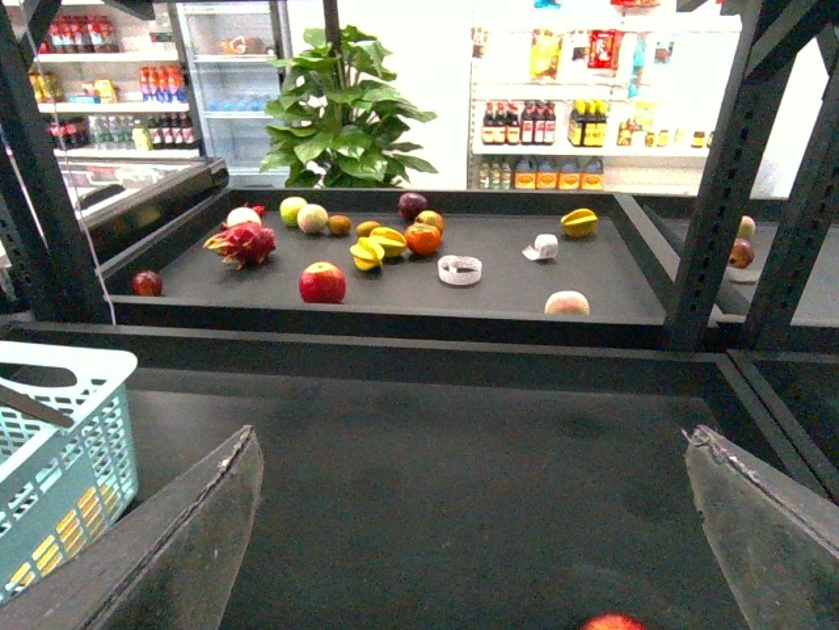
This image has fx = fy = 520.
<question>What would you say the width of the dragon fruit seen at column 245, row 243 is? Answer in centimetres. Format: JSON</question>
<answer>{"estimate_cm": 14}</answer>
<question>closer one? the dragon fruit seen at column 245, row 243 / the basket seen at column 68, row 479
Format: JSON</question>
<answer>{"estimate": "basket"}</answer>
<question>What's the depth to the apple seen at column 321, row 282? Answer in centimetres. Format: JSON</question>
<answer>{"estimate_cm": 106}</answer>
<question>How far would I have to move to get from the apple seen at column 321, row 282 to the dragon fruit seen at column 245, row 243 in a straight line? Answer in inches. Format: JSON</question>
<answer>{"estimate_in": 11}</answer>
